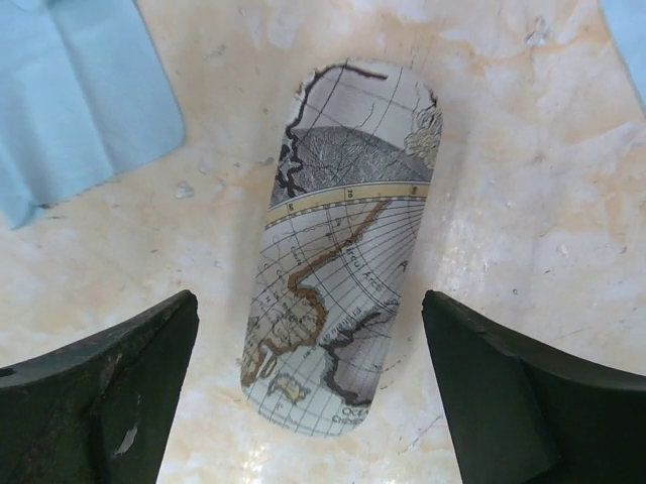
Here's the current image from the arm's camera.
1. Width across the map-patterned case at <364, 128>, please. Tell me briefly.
5.6 centimetres
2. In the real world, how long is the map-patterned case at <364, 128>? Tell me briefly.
Roughly 15.4 centimetres.
